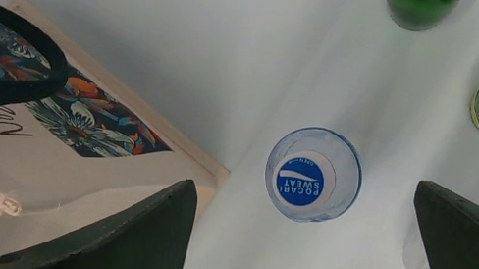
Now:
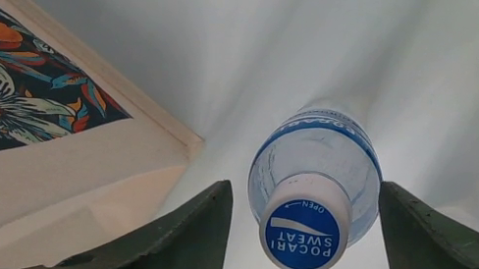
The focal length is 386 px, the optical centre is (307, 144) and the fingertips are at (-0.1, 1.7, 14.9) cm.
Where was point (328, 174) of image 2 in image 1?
[320, 152]
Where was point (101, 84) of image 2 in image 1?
[150, 127]
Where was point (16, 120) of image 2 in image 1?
[97, 141]
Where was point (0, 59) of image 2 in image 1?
[85, 102]
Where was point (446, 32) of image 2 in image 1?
[421, 80]
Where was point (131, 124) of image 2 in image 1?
[172, 155]
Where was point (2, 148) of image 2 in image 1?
[90, 156]
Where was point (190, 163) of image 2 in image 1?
[218, 189]
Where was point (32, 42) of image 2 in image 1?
[104, 94]
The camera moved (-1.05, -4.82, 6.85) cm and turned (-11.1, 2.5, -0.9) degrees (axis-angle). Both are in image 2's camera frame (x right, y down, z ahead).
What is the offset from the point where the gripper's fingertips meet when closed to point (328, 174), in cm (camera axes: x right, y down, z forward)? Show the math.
Match in image 1: (320, 152)
Lens distortion: small
With the camera's turn undone = (320, 152) rotated by (11.1, -2.5, 0.9) degrees = (304, 77)
Disparity in y = 77 - 174 = -97 px
Pixels from centre = 77 - 144 = -67 px
Depth = (focal length * move down - pixels from centre * move ahead) / disparity = (386 * (-4.82) - (-67) * 6.85) / (-97) = (-1860.52 - (-458.95)) / (-97) = -1401.57 / (-97) = 14.4 cm
Right of the camera = (x - centre x) * depth / focal length = (328 - 307) * 14.4 / 386 = 0.8 cm
Down from the camera = (y - centre y) * depth / focal length = (174 - 144) * 14.4 / 386 = 1.1 cm
From the fingertips = (right, down, depth) - fingertips = (0.8, 1.1, 14.4) - (-0.1, 1.7, 14.9) = (0.9, -0.6, -0.5) cm
Between the fingers? yes
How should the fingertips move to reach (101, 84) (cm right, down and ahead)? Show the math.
Match in image 1: (150, 127)
Lens distortion: small
With the camera's turn undone = (150, 127) rotated by (11.1, -2.5, 0.9) degrees = (126, 47)
Disparity in y = 47 - 84 = -37 px
Pixels from centre = 47 - 144 = -97 px
Depth = (focal length * move down - pixels from centre * move ahead) / disparity = (386 * (-4.82) - (-97) * 6.85) / (-37) = (-1860.52 - (-664.45)) / (-37) = -1196.07 / (-37) = 32.3 cm
Right of the camera ~ -17.4 cm
Down from the camera ~ -5.1 cm
From the fingertips = (right, down, depth) - fingertips = (-17.4, -5.1, 32.3) - (-0.1, 1.7, 14.9) = (-17.3, -6.8, 17.4) cm
Between the fingers? no
